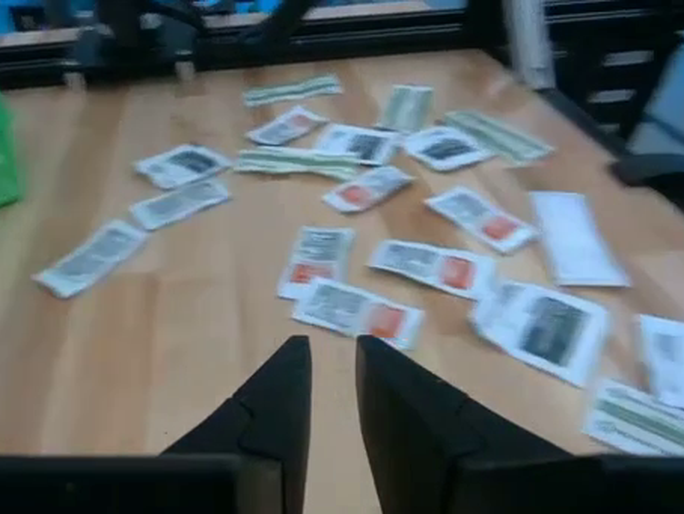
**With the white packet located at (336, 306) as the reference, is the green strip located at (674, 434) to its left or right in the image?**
right

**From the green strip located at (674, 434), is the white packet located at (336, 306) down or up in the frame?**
up

